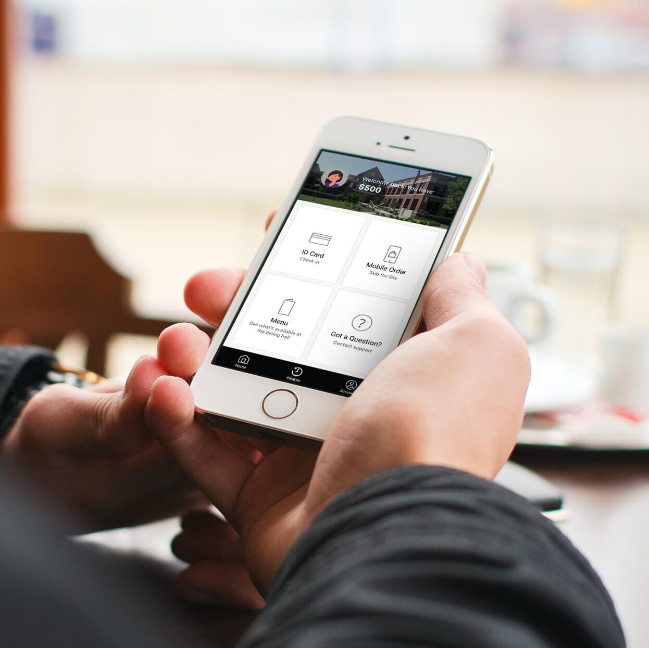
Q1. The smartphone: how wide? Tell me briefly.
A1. Close to 0.058 meters.

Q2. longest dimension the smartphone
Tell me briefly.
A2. Estimated 0.119 meters.

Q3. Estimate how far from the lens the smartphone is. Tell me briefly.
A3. Looks like 0.365 meters.

